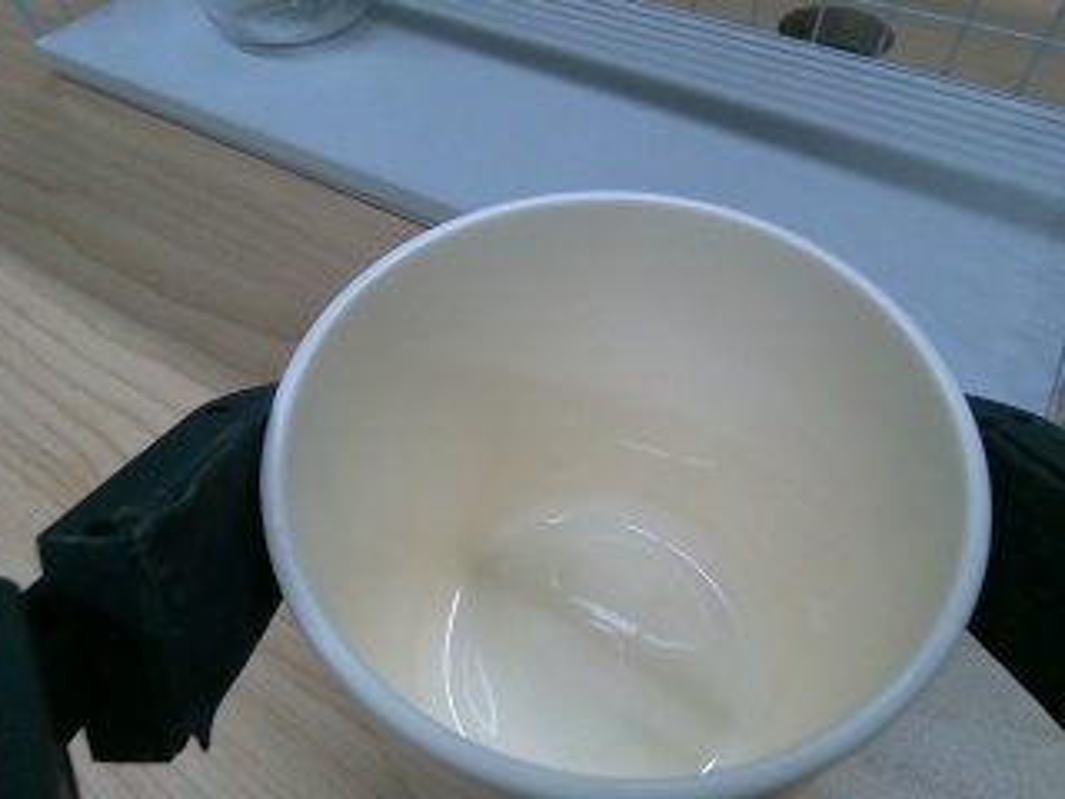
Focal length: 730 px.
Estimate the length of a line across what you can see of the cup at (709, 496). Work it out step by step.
Physical size ≈ 7.5 cm
Edge pixels: (264, 496), (986, 496)
Apparent size = 986 - 264 = 722 px
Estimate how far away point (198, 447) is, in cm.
7.4
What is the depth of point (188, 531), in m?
0.068
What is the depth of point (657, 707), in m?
0.121
